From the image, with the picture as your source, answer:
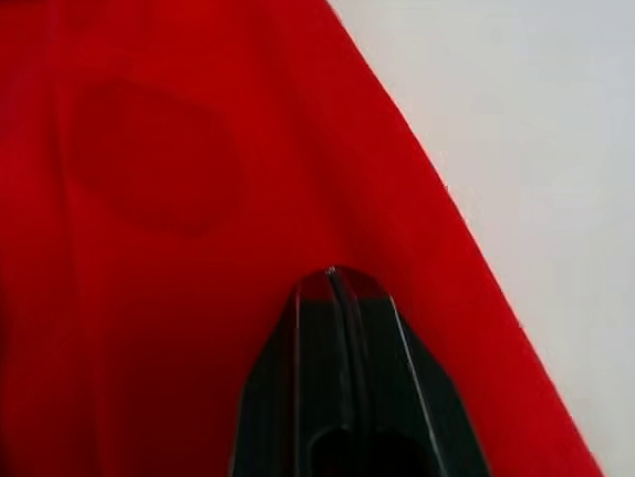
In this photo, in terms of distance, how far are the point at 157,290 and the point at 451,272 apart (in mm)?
62

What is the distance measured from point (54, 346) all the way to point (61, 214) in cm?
2.9

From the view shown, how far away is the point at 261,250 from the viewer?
0.10 metres

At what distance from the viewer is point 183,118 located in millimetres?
109

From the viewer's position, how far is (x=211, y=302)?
91 mm

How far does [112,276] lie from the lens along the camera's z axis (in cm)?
8.8

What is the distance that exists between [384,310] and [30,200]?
3.15 inches

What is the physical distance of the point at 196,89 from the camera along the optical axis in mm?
113

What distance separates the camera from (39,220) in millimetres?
92

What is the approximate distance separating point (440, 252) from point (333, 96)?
0.05 metres

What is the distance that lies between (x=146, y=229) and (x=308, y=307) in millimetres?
46

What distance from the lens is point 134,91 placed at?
0.360ft

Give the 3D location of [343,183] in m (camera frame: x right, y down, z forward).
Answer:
(0.006, -0.013, 0.102)

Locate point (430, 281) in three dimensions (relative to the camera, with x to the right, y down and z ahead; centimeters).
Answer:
(2.4, 0.9, 9.2)

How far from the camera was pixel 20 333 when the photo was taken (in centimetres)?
8.4

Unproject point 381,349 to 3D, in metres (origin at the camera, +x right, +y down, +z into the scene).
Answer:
(0.009, 0.017, 0.065)

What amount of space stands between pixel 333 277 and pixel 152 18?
9.0 centimetres

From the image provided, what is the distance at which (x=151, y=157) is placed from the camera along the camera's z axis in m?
0.10
